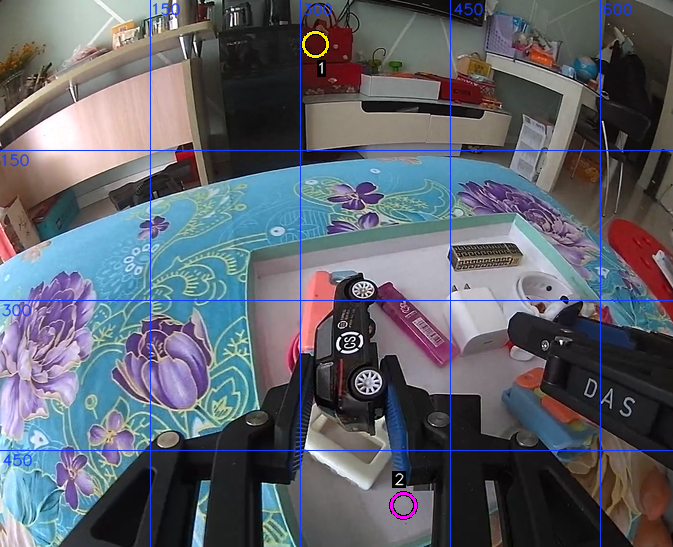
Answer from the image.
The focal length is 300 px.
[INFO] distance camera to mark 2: 12.6 cm
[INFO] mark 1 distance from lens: 108.9 cm
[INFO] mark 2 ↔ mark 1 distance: 155.4 cm
